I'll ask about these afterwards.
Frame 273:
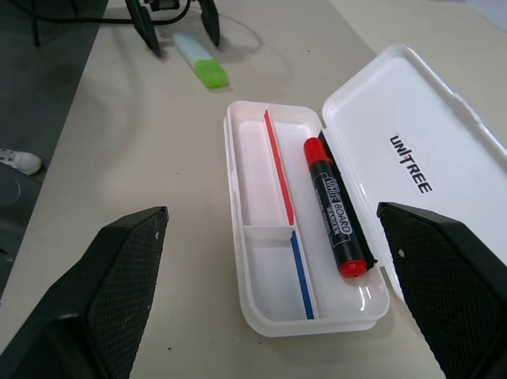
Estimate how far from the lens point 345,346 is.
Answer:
0.182 meters
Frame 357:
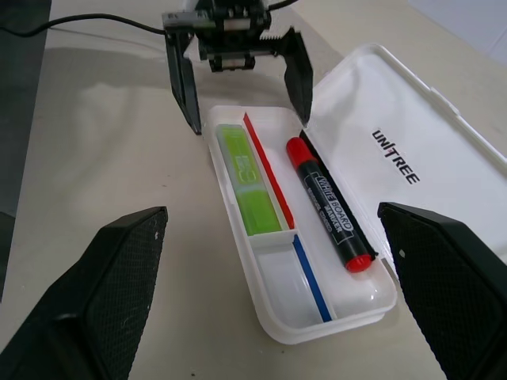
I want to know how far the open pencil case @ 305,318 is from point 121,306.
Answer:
0.147 meters
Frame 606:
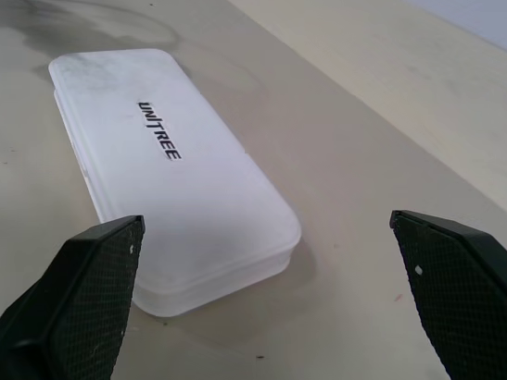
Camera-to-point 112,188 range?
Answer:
0.170 meters
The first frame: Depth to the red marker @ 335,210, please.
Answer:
0.225 meters
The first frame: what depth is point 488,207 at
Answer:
0.176 meters
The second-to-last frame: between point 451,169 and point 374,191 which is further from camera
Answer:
Point 374,191
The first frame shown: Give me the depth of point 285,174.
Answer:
0.260 meters
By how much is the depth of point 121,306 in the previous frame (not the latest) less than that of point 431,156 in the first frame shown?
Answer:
0.142 meters
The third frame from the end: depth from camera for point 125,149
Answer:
0.257 meters
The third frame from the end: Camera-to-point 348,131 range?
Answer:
0.271 meters
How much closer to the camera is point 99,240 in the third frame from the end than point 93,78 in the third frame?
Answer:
0.159 meters
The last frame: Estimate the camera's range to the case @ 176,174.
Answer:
0.182 meters
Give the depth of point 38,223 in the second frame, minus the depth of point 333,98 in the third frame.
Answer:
-0.134 meters
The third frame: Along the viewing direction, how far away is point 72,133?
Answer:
0.197 meters
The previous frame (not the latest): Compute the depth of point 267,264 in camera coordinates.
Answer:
0.206 meters
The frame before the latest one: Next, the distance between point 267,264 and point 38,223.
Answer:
0.151 meters
